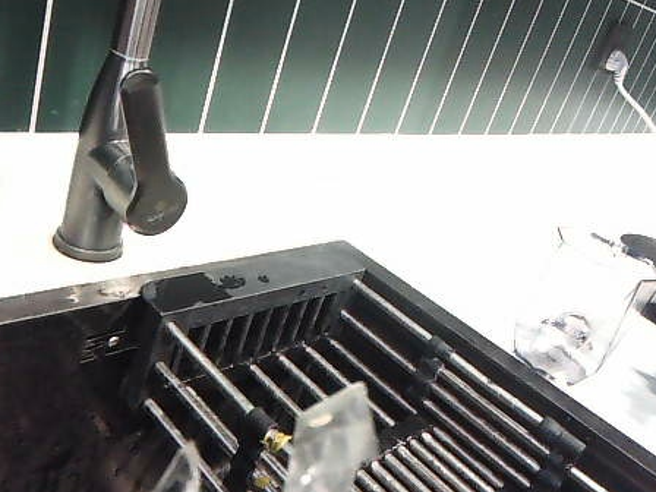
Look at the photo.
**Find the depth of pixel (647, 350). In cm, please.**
Approximately 62.8cm.

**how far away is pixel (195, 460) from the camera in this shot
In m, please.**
Approximately 0.419m.

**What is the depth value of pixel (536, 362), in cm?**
Approximately 53.1cm.

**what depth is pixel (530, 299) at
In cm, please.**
Approximately 54.3cm.

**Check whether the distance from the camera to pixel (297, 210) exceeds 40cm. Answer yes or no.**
Yes.

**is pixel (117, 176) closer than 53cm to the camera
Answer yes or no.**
Yes.

